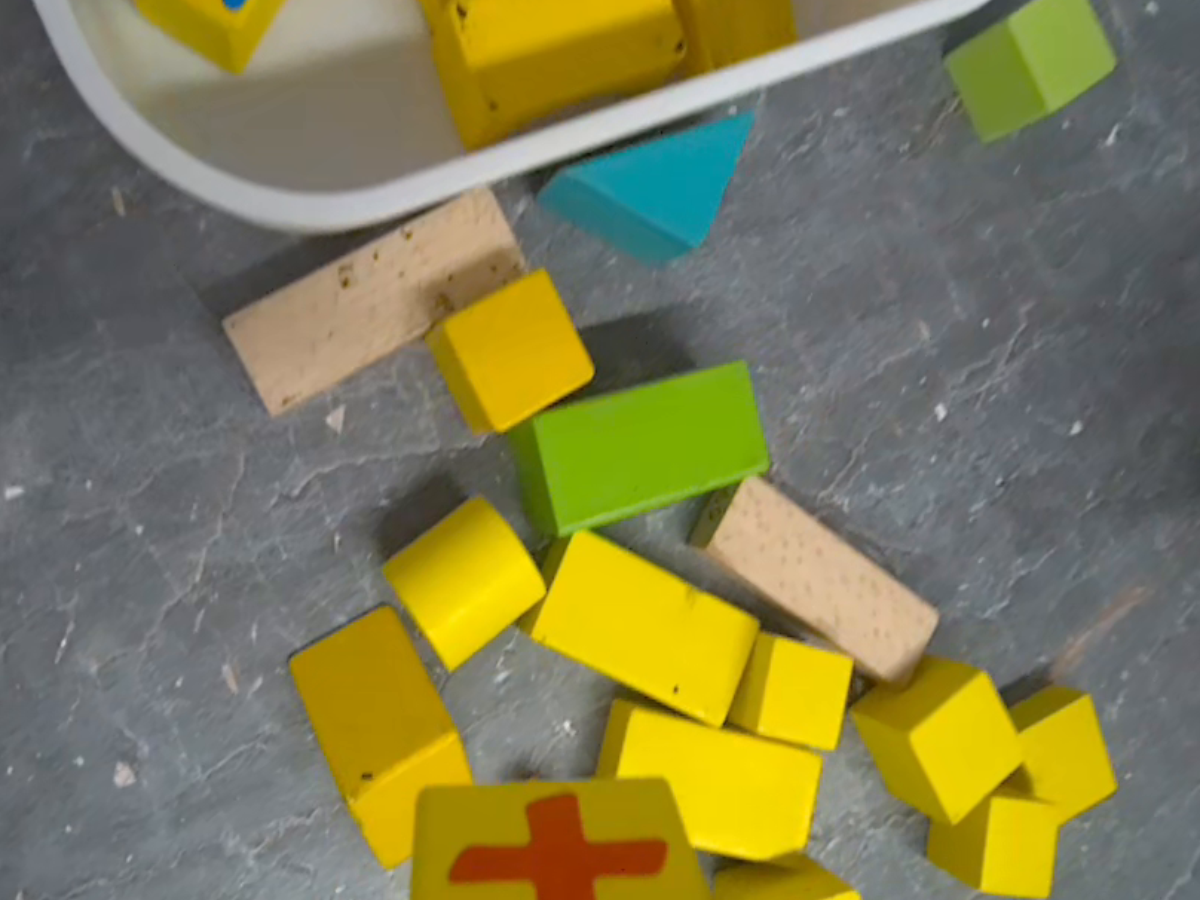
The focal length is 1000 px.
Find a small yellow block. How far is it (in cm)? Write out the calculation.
Pixel: (380, 719)
Opposite edges: (329, 767), (444, 708)
Size in the image = √((444 - 329)² + (767 - 708)²) = 129 px
Actual size ≈ 2.9 cm
Depth = focal length · actual size / size in the image = 1000 · 2.9 / 129 = 22.5 cm
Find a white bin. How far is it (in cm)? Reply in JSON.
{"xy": [321, 143], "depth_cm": 25.4}
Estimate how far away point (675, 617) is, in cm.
26.5
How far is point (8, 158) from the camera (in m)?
0.238
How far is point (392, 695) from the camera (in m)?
0.240
